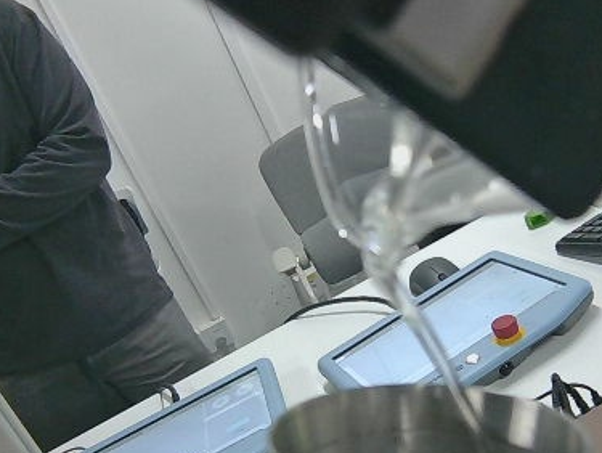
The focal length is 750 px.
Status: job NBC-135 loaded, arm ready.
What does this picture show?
A clear glass-like object is held over a metal container, with touchscreen control panels on a white table, a grey chair and a person in dark clothes behind.

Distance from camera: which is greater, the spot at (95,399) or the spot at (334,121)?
The spot at (95,399).

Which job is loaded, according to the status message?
NBC-135

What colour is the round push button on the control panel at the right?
Red

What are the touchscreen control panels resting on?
They are resting on a white table.

